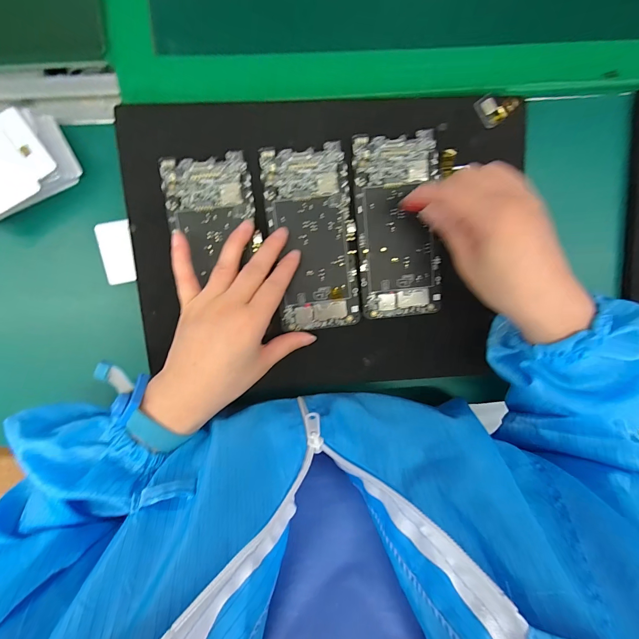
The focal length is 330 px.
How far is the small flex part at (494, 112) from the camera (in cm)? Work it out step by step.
Edges: (481, 123), (519, 98)
Physical size ~ 3.9 cm
Size in the image = sqrt((519 - 481)**2 + (123 - 98)**2) = 45 px
Depth = focal length * physical size / size in the image = 330 * 3.9 / 45 = 28.6 cm
